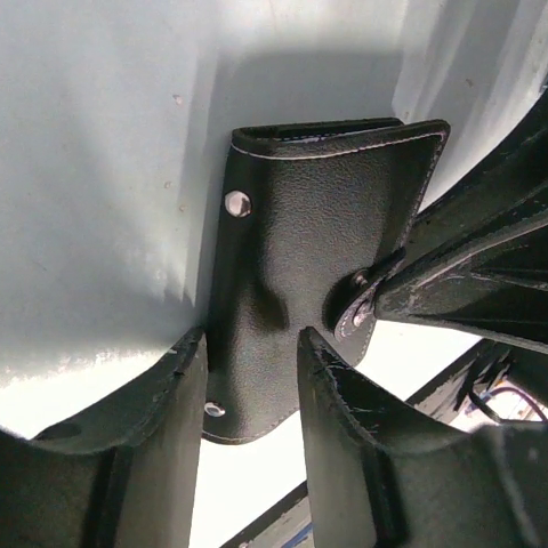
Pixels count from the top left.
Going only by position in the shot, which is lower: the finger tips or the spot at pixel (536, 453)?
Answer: In the shot, the spot at pixel (536, 453) appears lower than the finger tips.
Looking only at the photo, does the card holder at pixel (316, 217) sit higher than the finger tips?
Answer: Yes.
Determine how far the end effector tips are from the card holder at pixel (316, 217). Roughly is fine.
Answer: Something like 4cm.
